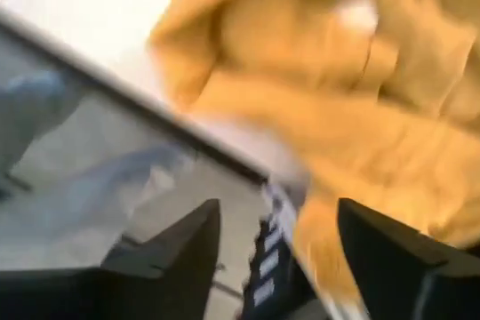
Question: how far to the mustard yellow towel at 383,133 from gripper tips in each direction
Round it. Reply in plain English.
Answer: 6cm to the right, 1cm up and 7cm forward in the gripper frame.

